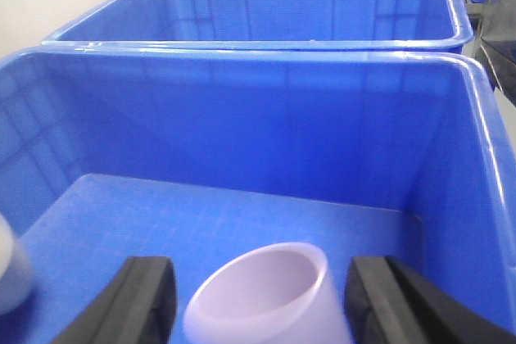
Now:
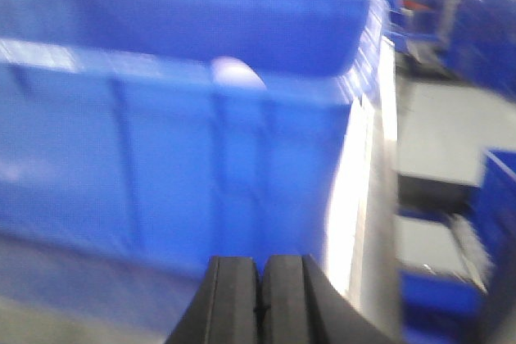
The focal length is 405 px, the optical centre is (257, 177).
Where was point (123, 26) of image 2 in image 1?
[123, 116]
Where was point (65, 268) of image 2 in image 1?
out of view
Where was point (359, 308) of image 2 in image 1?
out of view
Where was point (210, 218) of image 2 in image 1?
out of view
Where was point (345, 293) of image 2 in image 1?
out of view
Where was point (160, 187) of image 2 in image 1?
out of view
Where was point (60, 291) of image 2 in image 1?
out of view
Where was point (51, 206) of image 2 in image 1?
out of view
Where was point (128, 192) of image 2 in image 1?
out of view
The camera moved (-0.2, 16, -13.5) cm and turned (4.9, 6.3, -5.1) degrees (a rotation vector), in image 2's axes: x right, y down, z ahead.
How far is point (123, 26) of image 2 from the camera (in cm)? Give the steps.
Same point in image 1: (123, 116)
Lens distortion: small
Without the rotation = (123, 116) rotated by (-4.9, -6.3, 5.1) degrees = (78, 135)
Disparity in y = 135 − 26 = 109 px
Pixels from centre = 135 − 177 = -42 px
Depth = (focal length × move down − pixels from centre × move ahead) / disparity = (405 × 16 − (-42) × (-13.5)) / 109 = (6480 − 567) / 109 = 5913 / 109 = 54.2 cm
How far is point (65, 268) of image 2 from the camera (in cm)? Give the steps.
Same point in image 1: out of view, so can't triangulate
Depth ≈ 30.3 cm
